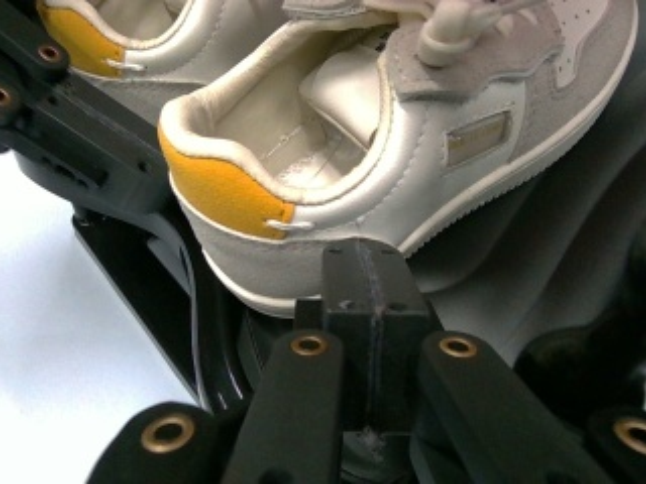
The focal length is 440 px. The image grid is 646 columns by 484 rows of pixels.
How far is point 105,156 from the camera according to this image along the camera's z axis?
121 mm

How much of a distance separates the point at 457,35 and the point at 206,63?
7.9 cm

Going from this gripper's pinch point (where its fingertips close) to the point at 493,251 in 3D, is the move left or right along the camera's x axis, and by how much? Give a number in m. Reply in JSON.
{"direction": "right", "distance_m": 0.051}

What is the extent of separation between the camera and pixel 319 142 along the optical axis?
0.493 ft

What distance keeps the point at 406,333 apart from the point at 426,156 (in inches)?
2.27

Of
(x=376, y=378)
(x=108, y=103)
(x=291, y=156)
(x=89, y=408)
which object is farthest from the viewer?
(x=89, y=408)

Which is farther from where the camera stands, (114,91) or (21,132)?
(114,91)

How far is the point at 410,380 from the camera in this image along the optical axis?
7.8 centimetres

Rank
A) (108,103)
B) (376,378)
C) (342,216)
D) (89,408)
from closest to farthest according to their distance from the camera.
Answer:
(376,378)
(342,216)
(108,103)
(89,408)

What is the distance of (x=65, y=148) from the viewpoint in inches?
4.83

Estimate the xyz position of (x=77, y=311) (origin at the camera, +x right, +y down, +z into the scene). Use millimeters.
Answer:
(-143, 41, 251)

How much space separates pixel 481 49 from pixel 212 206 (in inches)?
3.14

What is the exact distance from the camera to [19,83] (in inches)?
4.66

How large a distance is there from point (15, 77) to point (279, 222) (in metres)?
0.09

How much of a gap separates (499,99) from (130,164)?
0.10 meters

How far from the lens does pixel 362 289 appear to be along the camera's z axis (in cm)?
8.3

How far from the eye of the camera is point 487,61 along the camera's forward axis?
11.3 centimetres

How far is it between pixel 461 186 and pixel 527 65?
36 millimetres

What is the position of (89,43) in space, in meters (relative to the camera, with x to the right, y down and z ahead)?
(-0.069, -0.058, 0.127)

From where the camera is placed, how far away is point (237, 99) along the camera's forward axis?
5.14 inches

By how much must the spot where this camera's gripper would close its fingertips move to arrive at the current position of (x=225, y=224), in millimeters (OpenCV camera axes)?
(-33, -11, 4)

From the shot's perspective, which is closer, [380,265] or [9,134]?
[380,265]

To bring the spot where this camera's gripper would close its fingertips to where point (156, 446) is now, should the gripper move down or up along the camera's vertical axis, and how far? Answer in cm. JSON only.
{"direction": "down", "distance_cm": 1.9}

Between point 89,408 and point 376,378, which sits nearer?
point 376,378

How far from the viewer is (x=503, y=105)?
4.74 inches

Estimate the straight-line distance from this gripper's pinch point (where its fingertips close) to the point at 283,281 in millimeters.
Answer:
19

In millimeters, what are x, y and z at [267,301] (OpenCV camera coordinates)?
(-16, 18, 130)
